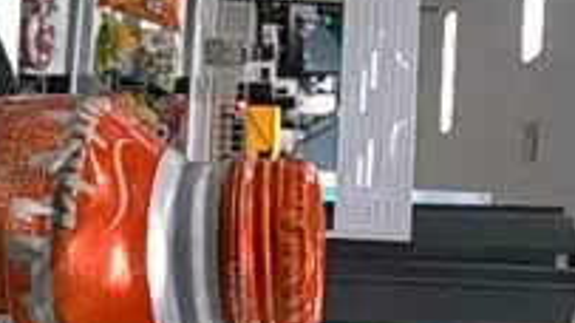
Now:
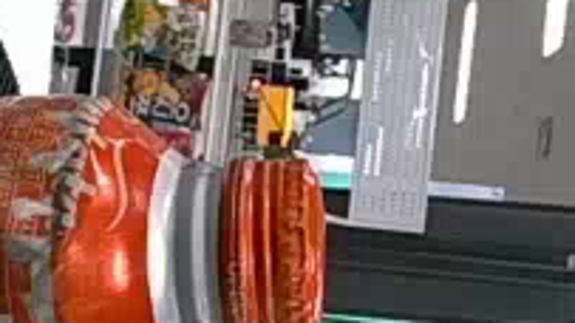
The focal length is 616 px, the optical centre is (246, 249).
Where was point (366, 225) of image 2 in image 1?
[354, 236]
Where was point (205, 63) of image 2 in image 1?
[182, 84]
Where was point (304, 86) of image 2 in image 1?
[291, 105]
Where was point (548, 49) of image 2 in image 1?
[527, 55]
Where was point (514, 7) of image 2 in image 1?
[492, 15]
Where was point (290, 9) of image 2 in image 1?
[272, 30]
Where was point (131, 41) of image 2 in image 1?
[107, 65]
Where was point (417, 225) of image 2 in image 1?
[404, 233]
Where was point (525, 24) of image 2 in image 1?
[502, 30]
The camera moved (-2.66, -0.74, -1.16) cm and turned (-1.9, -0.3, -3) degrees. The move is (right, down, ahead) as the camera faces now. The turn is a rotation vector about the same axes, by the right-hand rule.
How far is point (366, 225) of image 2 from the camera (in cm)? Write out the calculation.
In image 1: (354, 236)
Lens distortion: small
Corrected for the turn = (354, 236) rotated by (1.9, 0.3, 3) degrees = (359, 221)
Shift in x = 359 - 366 = -7 px, too small to triangulate
Estimated depth ~ 158.3 cm
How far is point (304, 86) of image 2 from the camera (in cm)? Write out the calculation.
In image 1: (291, 105)
Lens distortion: small
Corrected for the turn = (291, 105) rotated by (1.9, 0.3, 3) degrees = (303, 86)
Shift in x = 303 - 304 = -1 px, too small to triangulate
Estimated depth ~ 867.9 cm
